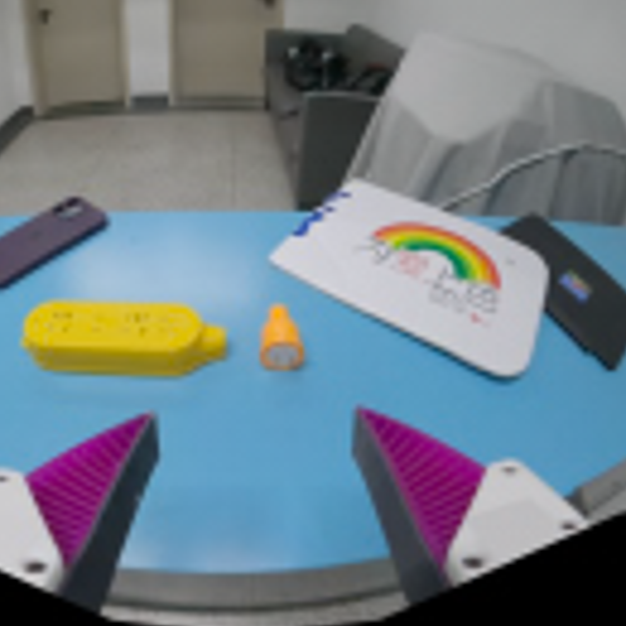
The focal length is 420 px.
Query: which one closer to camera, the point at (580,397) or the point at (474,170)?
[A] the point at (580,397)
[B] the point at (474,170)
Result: [A]
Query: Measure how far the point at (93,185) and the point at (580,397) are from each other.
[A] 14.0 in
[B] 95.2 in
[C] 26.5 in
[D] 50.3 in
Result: [B]
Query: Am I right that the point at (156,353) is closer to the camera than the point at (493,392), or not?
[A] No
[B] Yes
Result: [B]
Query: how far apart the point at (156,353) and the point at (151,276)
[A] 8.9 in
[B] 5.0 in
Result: [B]
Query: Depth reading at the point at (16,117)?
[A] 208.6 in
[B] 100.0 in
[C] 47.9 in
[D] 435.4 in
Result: [B]
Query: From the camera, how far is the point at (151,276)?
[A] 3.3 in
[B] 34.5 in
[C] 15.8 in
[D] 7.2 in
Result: [C]
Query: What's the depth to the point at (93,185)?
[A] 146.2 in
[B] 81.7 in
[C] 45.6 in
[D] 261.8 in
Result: [B]
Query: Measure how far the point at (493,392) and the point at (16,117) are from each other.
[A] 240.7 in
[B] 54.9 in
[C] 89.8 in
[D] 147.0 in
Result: [D]
